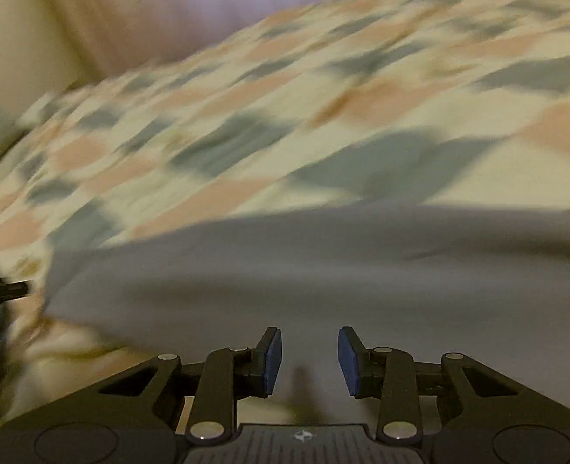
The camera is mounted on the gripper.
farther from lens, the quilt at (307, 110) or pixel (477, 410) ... the quilt at (307, 110)
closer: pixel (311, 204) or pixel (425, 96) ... pixel (311, 204)
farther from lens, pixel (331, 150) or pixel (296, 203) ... pixel (331, 150)
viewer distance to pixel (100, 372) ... 26.2 cm
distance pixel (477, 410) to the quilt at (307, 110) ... 41.4 cm
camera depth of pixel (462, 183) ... 25.6 cm
